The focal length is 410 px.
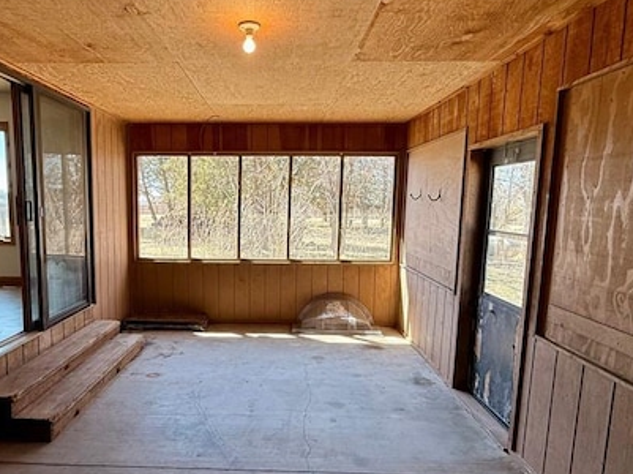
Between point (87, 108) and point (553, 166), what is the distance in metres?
3.84

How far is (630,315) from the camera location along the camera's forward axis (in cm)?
181

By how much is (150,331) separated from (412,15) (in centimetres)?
407

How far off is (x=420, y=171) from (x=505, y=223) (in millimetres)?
1603

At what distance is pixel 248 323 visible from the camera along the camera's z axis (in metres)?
5.12

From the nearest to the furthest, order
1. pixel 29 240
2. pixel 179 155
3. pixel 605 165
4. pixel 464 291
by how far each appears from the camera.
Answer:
pixel 605 165 → pixel 29 240 → pixel 464 291 → pixel 179 155

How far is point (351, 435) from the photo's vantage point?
8.60ft

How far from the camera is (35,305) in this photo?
299 cm

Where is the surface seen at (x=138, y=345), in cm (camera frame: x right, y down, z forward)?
(-177, 107, 386)

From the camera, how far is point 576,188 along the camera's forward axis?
7.11 ft

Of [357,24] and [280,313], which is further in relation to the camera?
[280,313]

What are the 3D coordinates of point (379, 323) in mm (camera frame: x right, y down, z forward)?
(753, 1095, 5272)

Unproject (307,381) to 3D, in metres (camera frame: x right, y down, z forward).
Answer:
(-0.10, 1.21, 3.41)

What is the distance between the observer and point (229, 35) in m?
2.31

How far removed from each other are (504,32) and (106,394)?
3513 millimetres

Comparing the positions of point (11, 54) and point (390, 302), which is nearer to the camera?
point (11, 54)

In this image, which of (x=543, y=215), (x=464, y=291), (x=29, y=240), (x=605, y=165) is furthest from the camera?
(x=464, y=291)

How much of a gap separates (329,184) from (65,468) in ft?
12.7

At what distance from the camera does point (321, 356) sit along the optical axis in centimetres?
404

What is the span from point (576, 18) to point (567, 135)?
548mm

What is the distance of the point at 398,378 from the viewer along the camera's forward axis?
3605 mm

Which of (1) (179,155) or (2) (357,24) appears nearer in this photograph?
(2) (357,24)

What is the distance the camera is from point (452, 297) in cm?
360
